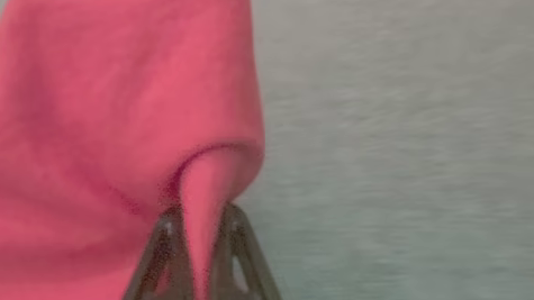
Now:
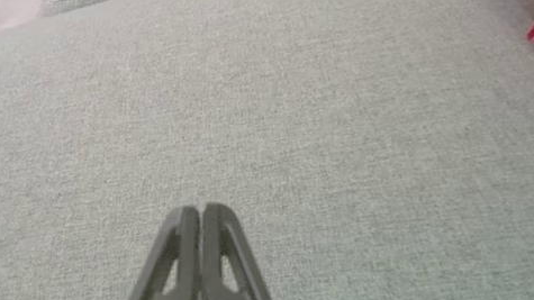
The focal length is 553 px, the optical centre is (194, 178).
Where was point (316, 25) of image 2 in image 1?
[310, 31]
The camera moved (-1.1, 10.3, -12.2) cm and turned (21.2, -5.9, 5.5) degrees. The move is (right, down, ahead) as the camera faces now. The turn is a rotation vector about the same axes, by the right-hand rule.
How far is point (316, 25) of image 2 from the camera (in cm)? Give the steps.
In image 1: (310, 31)
Lens distortion: small
With the camera's turn undone = (310, 31) rotated by (-21.2, 5.9, -5.5) degrees = (362, 225)
Disparity in y = 225 − 25 = 200 px
Pixels from centre = 225 − 178 = 47 px
Depth = (focal length × move down − pixels from centre × move ahead) / disparity = (553 × 10.3 − 47 × (-12.2)) / 200 = (5695.9 − (-573.4)) / 200 = 6269.3 / 200 = 31.3 cm
